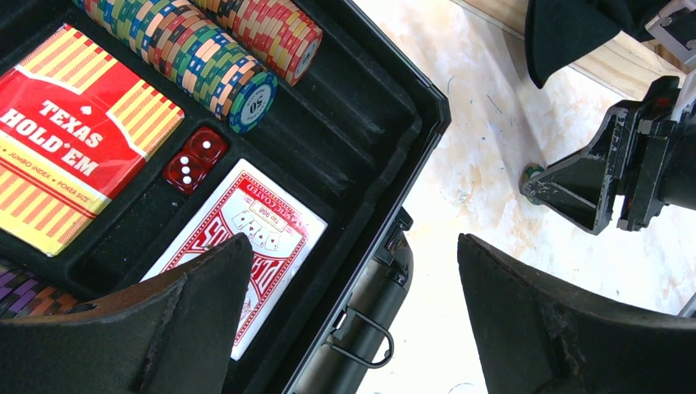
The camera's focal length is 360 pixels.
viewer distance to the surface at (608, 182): 25.4 centimeters
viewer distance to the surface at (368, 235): 20.9 centimeters
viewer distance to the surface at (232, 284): 12.5 centimeters
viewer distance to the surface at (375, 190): 22.4 centimeters
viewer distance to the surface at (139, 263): 17.8 centimeters
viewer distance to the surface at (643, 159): 23.8 centimeters
